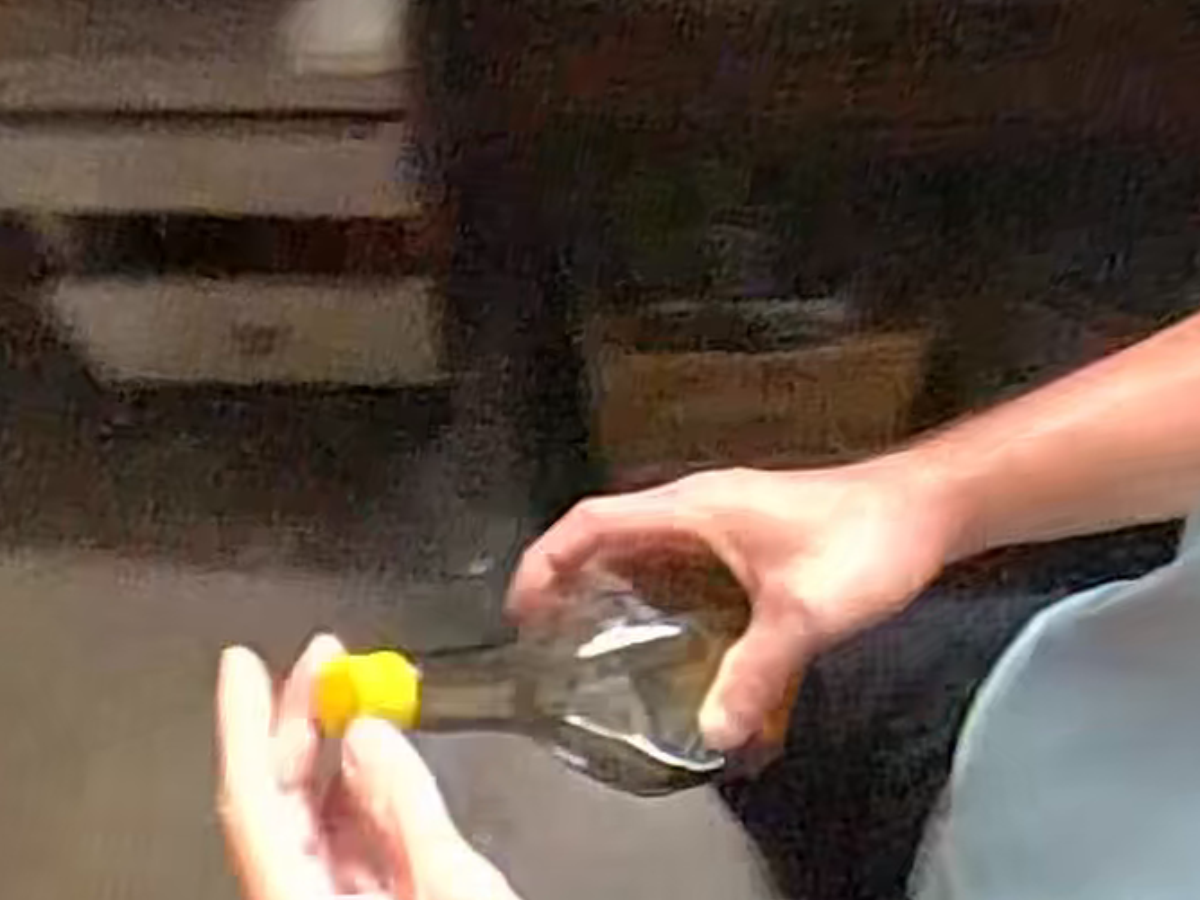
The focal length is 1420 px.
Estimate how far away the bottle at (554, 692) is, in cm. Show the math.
Opposite edges: (312, 683), (734, 766)
True span ≈ 14.7 cm
Span in the image = √((734 − 312)² + (766 − 683)²) = 430 px
Distance = focal length × true span ÷ span in the image = 1420 × 14.7 ÷ 430 = 48.5 cm
